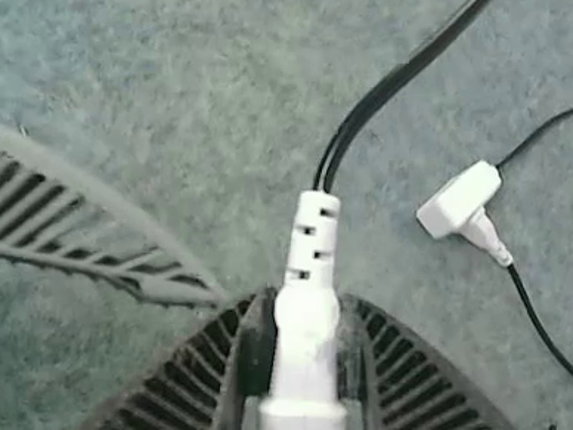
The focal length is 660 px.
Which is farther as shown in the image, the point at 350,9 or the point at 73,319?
the point at 350,9

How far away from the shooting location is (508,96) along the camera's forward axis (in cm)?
43.2

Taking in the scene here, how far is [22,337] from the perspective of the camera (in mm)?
328

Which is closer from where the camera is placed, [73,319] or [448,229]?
[73,319]

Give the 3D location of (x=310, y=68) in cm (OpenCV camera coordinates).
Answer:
(1.5, -8.9, 40.4)

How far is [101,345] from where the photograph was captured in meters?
0.334

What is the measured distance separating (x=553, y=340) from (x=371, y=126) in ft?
0.556

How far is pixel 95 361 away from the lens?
0.332 meters

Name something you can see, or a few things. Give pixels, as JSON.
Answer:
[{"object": "white plastic two-prong plug", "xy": [309, 244]}]

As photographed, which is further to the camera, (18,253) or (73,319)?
(73,319)

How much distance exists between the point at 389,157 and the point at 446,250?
66mm

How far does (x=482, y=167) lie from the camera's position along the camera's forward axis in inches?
14.89

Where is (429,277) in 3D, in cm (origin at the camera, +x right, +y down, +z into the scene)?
(8.3, 3.6, 38.2)

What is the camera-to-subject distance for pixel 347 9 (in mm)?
421

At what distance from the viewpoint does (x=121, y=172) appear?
360mm

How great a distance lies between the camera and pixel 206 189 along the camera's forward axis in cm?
36.8

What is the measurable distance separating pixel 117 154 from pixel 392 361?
281 millimetres

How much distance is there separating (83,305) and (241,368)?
0.247 metres
